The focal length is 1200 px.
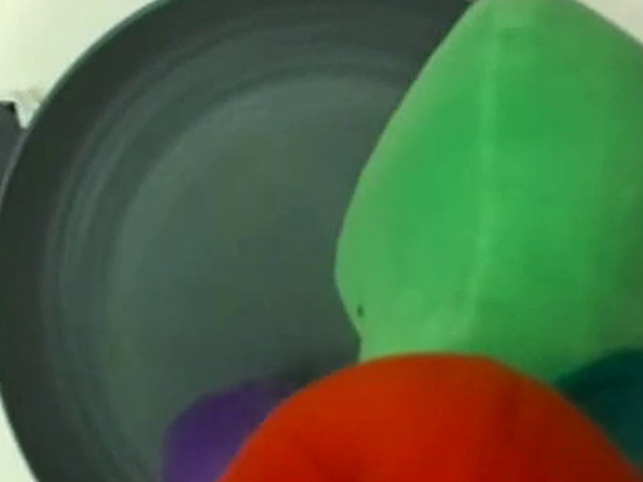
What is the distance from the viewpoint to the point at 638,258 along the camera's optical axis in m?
0.182

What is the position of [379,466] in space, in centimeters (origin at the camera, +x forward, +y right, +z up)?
(13.8, 0.7, -2.6)

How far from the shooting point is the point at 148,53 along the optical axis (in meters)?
0.412

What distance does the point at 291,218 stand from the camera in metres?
0.431

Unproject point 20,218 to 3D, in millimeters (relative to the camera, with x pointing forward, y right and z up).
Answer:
(434, -110, 8)

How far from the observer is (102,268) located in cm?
45.0

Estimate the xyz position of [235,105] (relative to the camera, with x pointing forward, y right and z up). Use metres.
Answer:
(0.427, -0.031, 0.047)

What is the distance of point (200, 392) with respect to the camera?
0.451m

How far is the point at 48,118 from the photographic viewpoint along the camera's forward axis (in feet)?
1.373

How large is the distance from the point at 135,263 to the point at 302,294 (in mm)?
65

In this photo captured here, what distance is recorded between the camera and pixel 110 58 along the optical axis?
1.343ft

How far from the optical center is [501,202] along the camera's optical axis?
0.592 feet

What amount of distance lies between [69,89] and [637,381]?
274mm

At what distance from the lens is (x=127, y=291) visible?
451 millimetres
